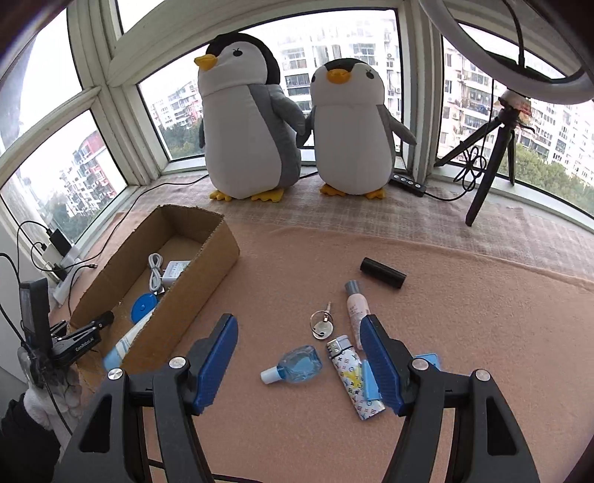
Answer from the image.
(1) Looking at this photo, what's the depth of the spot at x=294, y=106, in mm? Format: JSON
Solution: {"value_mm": 291}
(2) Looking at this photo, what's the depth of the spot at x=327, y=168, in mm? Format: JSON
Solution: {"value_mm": 325}
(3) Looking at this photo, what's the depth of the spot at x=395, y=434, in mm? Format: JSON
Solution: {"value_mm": 141}
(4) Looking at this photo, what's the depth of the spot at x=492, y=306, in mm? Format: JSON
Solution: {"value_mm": 191}
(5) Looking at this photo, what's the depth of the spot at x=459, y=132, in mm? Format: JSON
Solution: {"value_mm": 287}
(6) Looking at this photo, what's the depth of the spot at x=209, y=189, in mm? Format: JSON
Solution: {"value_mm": 453}
